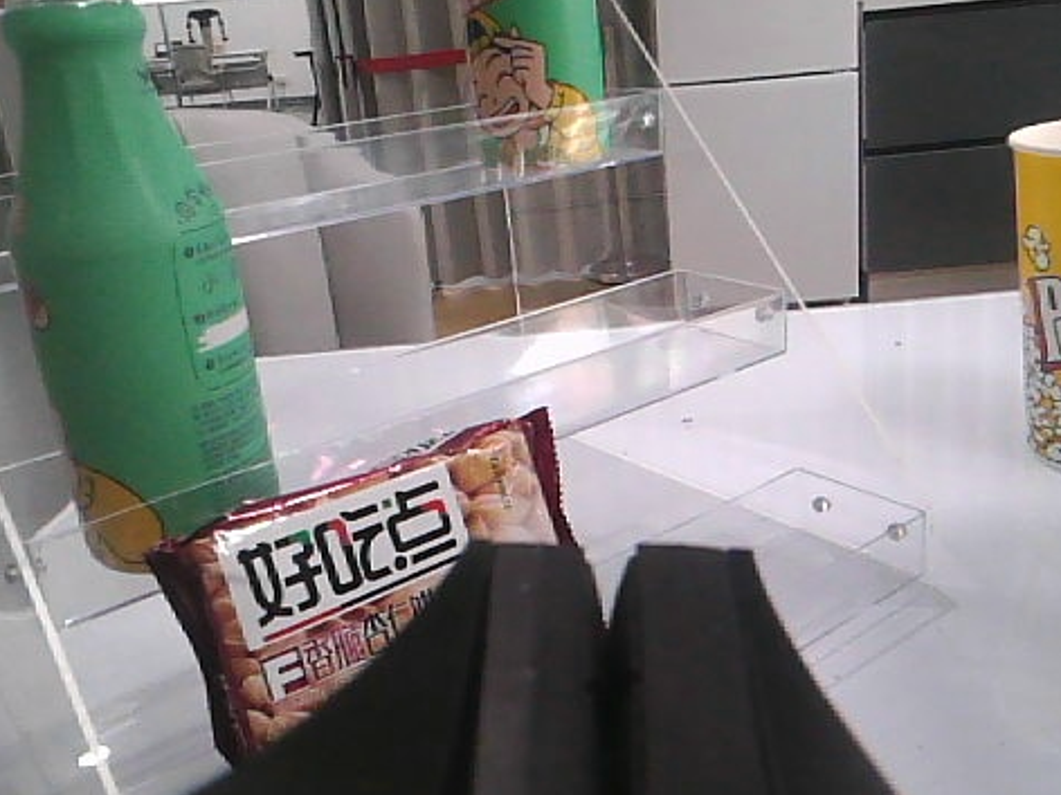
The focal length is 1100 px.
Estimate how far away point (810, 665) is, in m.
0.46
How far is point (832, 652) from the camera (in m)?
0.47
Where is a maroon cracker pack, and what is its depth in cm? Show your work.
Position in the image: (291, 589)
Edge pixels: (195, 654), (558, 484)
Size in pixels = √((558 - 195)² + (654 - 484)²) = 401 px
True size ≈ 13.3 cm
Distance from the camera = focal length × true size / size in pixels = 1100 × 13.3 / 401 = 36.5 cm
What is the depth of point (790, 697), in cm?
8.8
